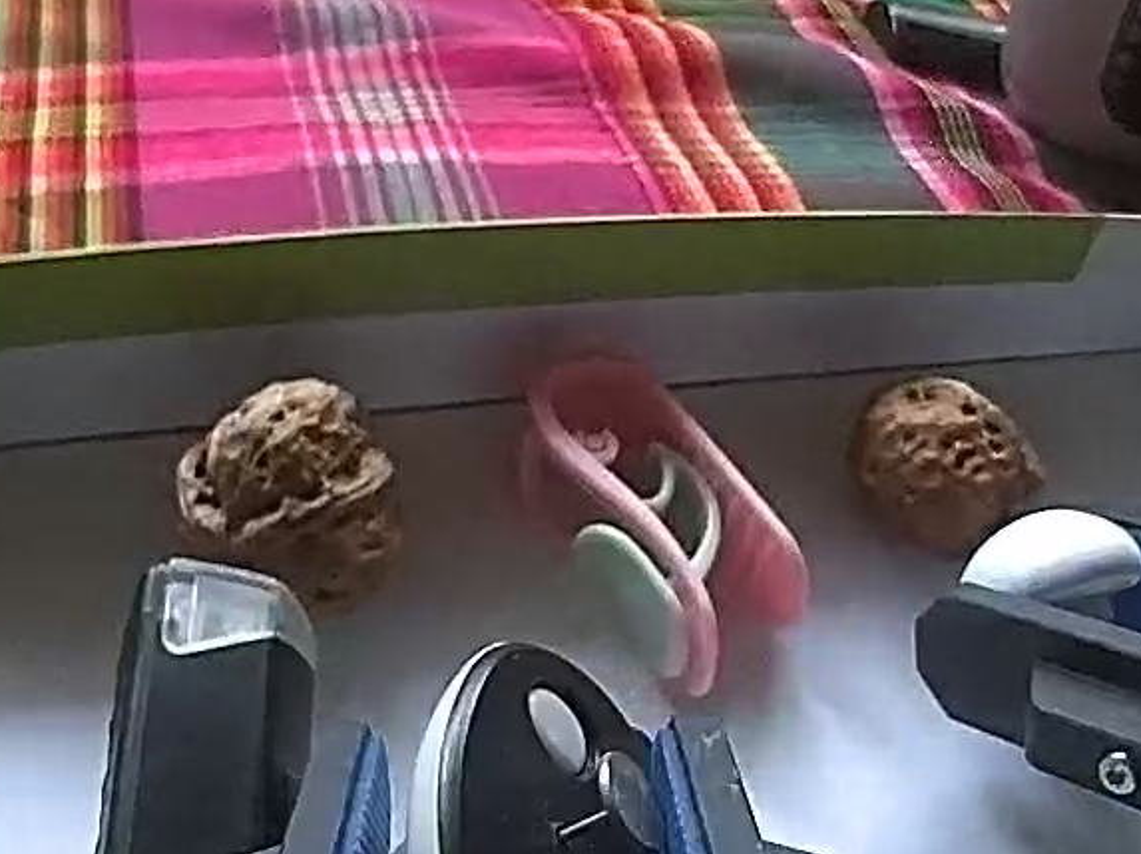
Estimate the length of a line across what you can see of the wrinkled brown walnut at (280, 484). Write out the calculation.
Actual size ≈ 2.7 cm
Opposite edges: (234, 407), (350, 600)
Size in pixels = sqrt((350 - 234)^2 + (600 - 407)^2) = 225 px
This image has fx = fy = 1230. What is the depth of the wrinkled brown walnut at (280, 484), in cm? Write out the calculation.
Depth = focal length * actual size / size in pixels = 1230 * 2.7 / 225 = 14.8 cm
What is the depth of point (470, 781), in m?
0.108
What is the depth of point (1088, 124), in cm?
25.9
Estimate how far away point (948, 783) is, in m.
0.156
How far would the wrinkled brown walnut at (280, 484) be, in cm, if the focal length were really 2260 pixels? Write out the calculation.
Depth = focal length * actual size / size in pixels = 2260 * 2.7 / 225 = 27.1 cm
